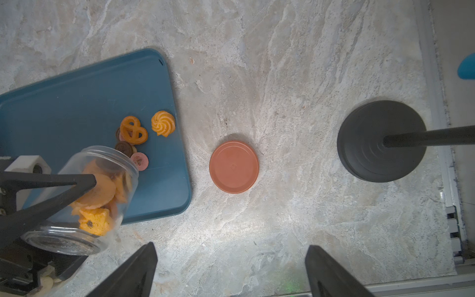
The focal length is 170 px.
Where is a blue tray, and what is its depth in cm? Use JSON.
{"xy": [63, 114], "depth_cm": 31.7}
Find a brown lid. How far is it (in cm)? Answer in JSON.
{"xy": [233, 162], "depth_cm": 27.2}
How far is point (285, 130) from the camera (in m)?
0.275
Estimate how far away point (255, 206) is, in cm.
28.8
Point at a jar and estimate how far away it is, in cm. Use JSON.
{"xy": [78, 232], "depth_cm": 17.8}
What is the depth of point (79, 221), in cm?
18.2
